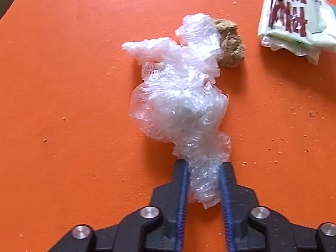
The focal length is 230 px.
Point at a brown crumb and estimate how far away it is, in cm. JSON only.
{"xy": [231, 42], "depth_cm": 13.5}
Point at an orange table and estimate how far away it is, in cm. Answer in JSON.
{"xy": [53, 81], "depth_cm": 13.2}
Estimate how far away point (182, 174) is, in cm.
10.6
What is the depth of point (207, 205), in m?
0.119
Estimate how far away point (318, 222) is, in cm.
13.5
